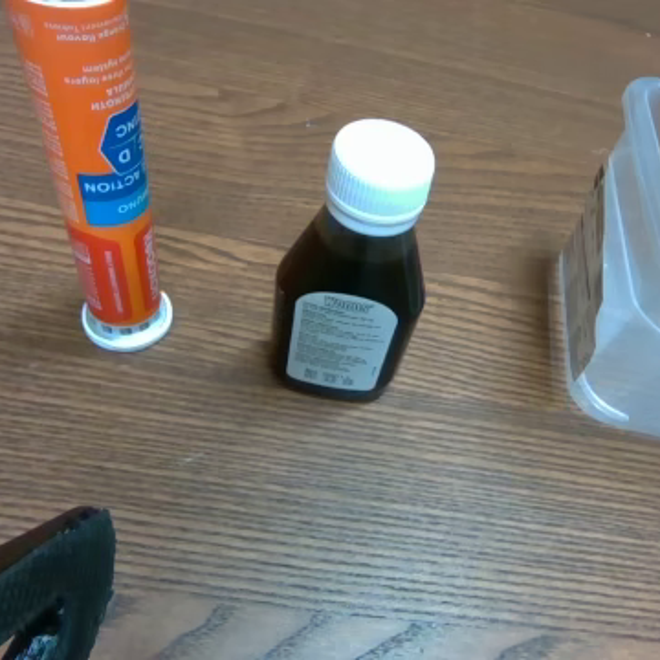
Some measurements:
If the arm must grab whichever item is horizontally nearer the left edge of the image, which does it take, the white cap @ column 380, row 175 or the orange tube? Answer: the orange tube
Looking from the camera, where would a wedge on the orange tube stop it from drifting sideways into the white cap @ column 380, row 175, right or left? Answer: right
